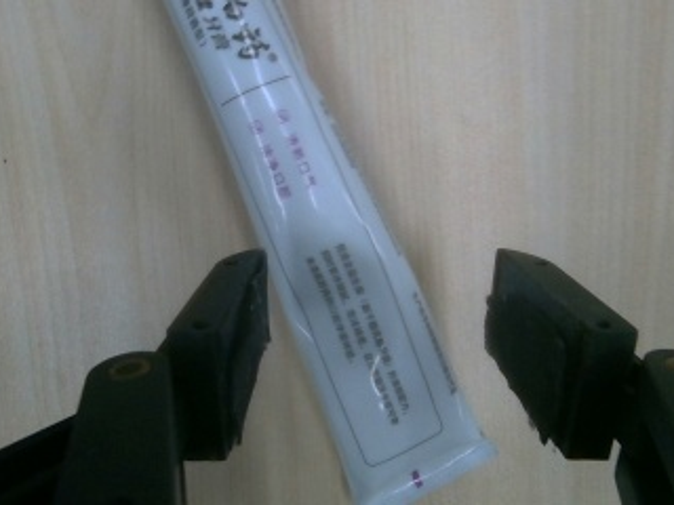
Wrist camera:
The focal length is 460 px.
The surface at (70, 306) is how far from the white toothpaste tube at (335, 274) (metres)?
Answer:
It comes to 0.088 m.
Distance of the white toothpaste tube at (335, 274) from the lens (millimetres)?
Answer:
128 mm, roughly.
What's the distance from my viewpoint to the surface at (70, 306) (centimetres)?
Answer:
Looks like 14.7 cm.
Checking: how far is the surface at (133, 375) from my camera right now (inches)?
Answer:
Roughly 2.5 in from the viewpoint.
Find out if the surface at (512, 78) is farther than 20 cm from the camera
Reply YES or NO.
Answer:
NO
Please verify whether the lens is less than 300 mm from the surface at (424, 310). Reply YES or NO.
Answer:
YES
